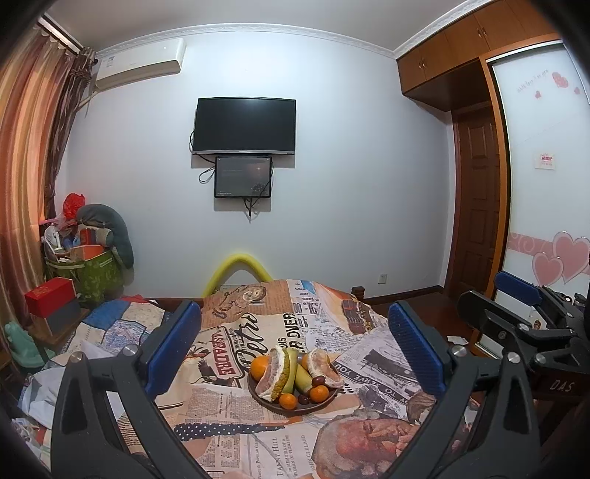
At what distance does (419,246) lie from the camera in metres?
2.016

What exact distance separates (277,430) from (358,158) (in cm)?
181.3

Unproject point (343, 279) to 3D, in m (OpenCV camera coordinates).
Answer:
(0.400, 0.351, 1.875)

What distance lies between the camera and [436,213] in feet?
6.545

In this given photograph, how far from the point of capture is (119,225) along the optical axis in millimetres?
1276

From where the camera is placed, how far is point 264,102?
55.75 inches

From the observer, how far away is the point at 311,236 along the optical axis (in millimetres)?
1740

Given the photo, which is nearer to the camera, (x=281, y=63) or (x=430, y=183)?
(x=281, y=63)

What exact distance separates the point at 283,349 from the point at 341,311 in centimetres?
42.9

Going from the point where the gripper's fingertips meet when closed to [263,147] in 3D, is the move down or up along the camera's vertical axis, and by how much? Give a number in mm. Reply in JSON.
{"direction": "up", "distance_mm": 657}

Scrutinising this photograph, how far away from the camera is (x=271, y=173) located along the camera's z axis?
1590 millimetres

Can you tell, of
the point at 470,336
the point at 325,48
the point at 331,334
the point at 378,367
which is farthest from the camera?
the point at 325,48

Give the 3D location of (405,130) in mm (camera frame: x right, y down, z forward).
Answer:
(1023, -997, 1764)

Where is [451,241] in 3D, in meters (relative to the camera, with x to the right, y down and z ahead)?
(1.647, 0.045, 2.000)

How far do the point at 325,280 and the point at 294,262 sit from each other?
1.020ft

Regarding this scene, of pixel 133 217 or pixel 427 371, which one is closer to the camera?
pixel 427 371

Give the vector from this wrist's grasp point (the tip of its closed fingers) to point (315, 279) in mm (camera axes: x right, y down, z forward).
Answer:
(162, 307, 1684)

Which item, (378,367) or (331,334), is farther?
(331,334)

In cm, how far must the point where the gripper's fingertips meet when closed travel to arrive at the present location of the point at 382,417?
37.3

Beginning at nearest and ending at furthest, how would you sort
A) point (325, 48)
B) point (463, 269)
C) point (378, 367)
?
1. point (378, 367)
2. point (325, 48)
3. point (463, 269)

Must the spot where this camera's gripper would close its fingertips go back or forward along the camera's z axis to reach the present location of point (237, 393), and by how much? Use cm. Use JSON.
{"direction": "forward", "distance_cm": 23.7}

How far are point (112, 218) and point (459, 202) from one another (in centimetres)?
305.8

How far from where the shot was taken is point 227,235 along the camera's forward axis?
159.9cm

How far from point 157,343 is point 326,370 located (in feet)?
1.387

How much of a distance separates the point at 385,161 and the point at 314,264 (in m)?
1.076

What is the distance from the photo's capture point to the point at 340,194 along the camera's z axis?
5.679 ft

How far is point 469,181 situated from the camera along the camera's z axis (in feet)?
5.576
